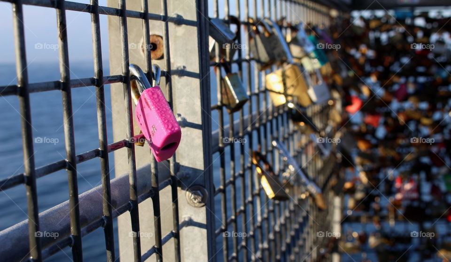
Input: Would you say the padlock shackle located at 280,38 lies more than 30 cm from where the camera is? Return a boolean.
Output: True
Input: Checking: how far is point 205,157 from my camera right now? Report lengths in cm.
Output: 53.8 cm.
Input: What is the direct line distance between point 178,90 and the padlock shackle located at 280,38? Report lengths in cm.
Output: 16.4 cm.
